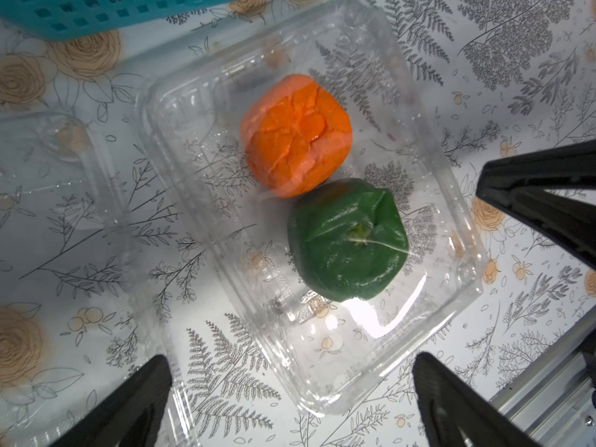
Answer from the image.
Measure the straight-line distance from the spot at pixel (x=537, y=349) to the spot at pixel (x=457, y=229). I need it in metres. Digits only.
0.150
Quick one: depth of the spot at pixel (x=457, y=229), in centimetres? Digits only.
22.4
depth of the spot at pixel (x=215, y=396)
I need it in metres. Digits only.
0.170
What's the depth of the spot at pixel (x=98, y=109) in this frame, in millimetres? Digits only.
147
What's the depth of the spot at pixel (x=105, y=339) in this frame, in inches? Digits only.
5.9
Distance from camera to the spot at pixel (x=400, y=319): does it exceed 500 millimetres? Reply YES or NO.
NO
